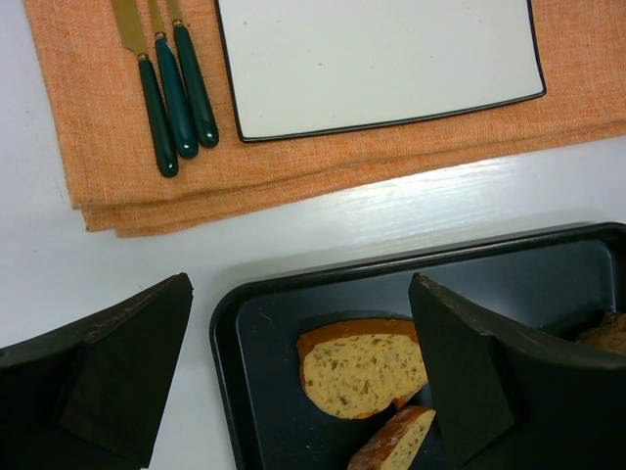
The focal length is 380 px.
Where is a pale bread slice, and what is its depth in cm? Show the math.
Pixel: (362, 366)
Edge pixels: (351, 320), (371, 414)
Size in the image = √((371 - 351)² + (414 - 320)²) = 96 px
Actual size ≈ 7.2 cm
Distance = focal length × actual size / size in the image = 380 × 7.2 / 96 = 28.5 cm
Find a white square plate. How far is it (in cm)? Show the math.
Pixel: (320, 66)
Edge pixels: (229, 71), (533, 36)
Size in the image = √((533 - 229)² + (71 - 36)²) = 306 px
Actual size ≈ 21.2 cm
Distance = focal length × actual size / size in the image = 380 × 21.2 / 306 = 26.3 cm
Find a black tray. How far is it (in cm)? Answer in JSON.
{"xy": [551, 281], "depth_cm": 31.1}
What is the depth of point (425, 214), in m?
0.301
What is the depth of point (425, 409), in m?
0.291
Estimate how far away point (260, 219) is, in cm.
29.5
